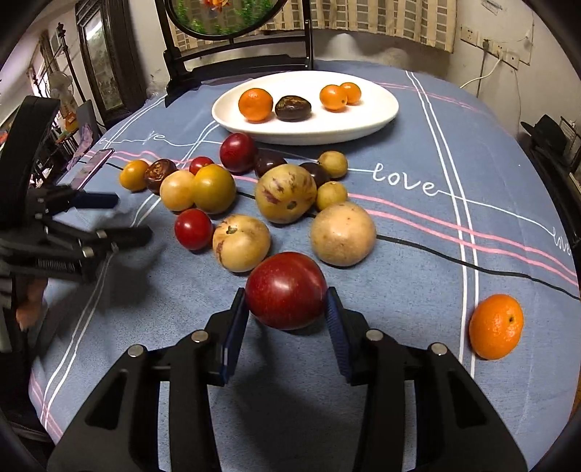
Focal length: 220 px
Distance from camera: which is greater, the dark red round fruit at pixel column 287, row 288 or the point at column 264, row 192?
the point at column 264, row 192

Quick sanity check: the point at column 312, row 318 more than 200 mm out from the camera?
no

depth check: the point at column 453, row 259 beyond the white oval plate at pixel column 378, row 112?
no

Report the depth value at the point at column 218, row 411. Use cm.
9.8 cm

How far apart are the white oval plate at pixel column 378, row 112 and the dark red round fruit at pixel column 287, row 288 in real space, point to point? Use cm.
27.0 cm

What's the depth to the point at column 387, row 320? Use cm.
12.3 cm

